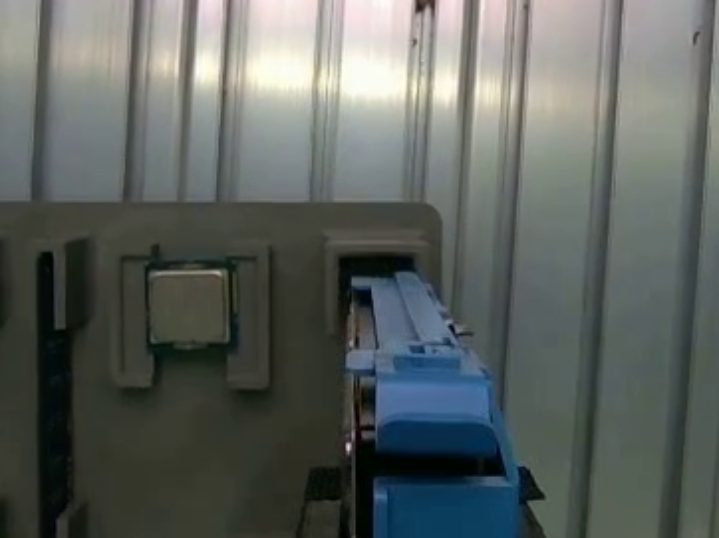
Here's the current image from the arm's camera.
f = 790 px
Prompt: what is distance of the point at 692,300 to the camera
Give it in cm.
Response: The camera is 34.2 centimeters from the point at 692,300.

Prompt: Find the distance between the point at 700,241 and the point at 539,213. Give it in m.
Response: 0.071 meters or so.

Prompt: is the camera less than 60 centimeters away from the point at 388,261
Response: Yes

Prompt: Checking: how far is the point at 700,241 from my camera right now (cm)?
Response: Approximately 33.9 centimeters.

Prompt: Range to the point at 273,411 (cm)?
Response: 33.6 centimeters from the camera.

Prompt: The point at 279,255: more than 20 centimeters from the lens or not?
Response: Yes

